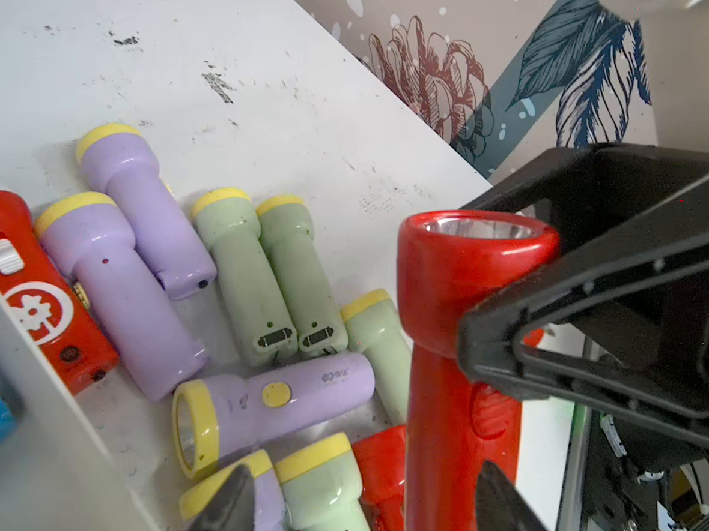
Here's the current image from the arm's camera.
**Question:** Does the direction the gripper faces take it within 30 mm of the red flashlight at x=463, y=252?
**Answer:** No.

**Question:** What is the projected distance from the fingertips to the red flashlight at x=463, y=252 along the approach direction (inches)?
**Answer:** 1.1 in forward.

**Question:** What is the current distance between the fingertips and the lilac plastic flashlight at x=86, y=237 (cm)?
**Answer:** 21.2 cm from the fingertips.

